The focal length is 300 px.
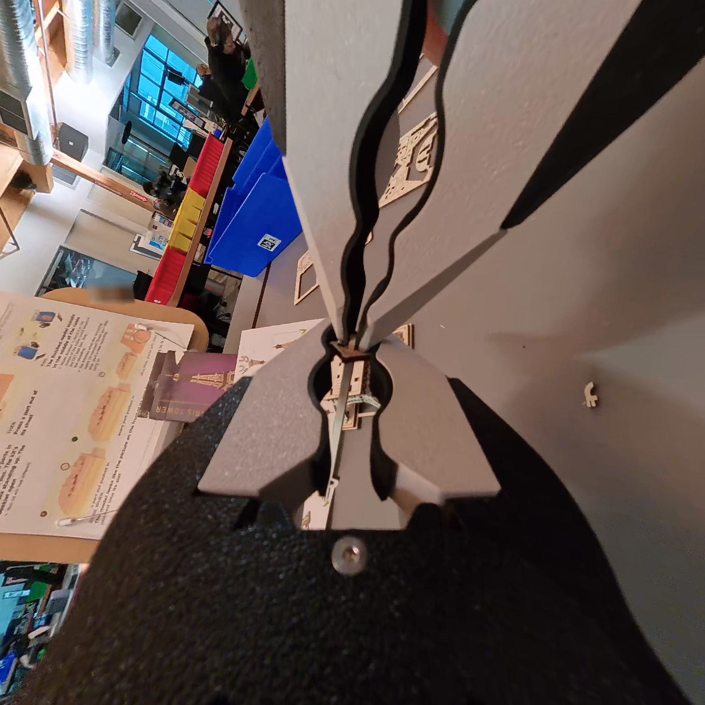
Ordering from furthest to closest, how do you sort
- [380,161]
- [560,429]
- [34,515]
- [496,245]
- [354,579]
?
[34,515] → [496,245] → [560,429] → [380,161] → [354,579]

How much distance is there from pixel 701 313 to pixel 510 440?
12.3 centimetres

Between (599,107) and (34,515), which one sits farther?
(34,515)

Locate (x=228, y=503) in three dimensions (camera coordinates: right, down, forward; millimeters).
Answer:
(-26, 31, 62)

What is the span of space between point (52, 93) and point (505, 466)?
8.345 m

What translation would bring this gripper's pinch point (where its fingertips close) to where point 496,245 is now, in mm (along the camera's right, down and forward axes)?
(102, -61, 56)

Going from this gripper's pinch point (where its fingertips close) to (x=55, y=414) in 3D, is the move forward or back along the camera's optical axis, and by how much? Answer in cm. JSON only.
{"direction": "forward", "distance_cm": 23.0}

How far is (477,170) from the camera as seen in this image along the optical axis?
6.4 cm

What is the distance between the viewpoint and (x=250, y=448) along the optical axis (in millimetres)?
73

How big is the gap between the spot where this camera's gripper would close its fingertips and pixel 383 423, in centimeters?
8.0

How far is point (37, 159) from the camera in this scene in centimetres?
453.8

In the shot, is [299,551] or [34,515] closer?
[299,551]

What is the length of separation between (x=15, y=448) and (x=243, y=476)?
49.8 centimetres

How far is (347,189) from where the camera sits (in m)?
0.075

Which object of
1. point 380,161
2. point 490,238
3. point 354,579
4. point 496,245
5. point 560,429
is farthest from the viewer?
point 496,245

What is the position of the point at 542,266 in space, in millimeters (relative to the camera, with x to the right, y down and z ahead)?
(116, -53, 180)

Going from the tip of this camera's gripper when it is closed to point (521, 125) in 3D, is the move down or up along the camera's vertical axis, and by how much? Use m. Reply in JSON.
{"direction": "up", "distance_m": 0.030}

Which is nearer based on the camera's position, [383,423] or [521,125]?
[521,125]

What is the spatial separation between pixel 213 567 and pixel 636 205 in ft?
0.748

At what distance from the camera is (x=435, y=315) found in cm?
23.3

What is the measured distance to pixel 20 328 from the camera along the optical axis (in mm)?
402

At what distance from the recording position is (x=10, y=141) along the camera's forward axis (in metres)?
4.754

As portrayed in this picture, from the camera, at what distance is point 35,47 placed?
3.375 meters

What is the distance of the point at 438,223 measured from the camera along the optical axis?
0.072m

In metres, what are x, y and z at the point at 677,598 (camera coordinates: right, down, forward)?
(0.118, 0.089, 0.107)

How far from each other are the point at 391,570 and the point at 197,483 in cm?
4.4

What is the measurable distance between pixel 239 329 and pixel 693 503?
0.645 metres
